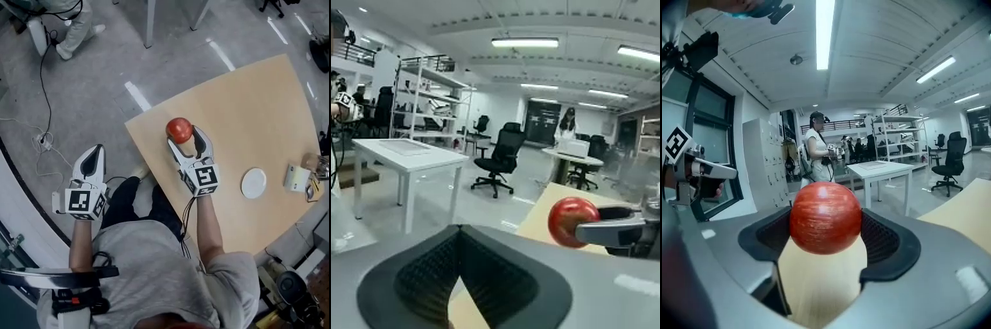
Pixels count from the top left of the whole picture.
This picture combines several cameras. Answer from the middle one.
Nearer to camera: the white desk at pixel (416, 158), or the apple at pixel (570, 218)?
The apple.

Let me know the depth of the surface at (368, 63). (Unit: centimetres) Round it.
About 566 centimetres.

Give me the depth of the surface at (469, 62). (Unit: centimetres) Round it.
About 441 centimetres.

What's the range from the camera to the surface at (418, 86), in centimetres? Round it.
About 245 centimetres.

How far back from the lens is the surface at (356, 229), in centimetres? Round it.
About 118 centimetres.

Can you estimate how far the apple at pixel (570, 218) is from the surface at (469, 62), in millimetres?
About 5154 millimetres.

